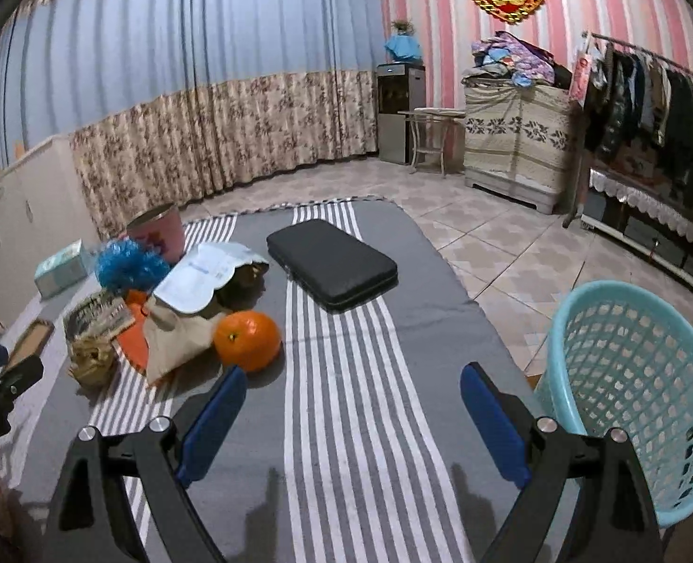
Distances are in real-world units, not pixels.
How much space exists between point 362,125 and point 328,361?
297.2cm

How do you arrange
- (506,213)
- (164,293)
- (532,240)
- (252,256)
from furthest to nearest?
(506,213)
(532,240)
(252,256)
(164,293)

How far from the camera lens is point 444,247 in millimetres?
1275

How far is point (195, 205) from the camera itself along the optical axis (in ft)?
6.886

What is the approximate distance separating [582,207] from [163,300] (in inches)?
90.17

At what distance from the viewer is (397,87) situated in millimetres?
2264

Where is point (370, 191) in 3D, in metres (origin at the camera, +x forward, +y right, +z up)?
(1.966, 0.170, 0.630)

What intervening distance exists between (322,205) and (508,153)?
70.06 inches

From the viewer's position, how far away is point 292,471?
0.134 m

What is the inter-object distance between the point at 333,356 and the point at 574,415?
0.170 metres

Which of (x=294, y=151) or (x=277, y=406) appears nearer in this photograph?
(x=277, y=406)

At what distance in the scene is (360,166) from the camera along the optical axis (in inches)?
102.24

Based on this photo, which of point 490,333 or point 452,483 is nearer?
point 452,483

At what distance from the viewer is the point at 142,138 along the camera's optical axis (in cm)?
158.8

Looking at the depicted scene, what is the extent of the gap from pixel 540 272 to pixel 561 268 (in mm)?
151

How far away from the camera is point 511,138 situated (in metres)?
1.524

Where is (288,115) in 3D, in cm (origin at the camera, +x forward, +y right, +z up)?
(226.0, -52.4, 148.6)

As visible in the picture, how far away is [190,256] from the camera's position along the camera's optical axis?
0.237 metres

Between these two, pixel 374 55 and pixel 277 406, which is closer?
pixel 277 406

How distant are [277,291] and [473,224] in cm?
145.9

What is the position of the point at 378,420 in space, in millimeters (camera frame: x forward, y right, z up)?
(160, 19, -83)

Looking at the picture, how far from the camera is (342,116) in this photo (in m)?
2.528

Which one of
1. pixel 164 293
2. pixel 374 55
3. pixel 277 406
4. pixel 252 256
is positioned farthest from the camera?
pixel 374 55
